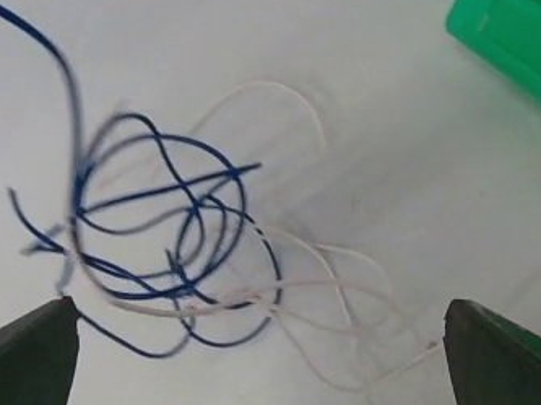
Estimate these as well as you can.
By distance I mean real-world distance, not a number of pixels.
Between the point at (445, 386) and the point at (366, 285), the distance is 5 cm.
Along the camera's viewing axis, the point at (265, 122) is 31 cm out.
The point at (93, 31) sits 36 cm from the camera.
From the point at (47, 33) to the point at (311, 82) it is 16 cm.
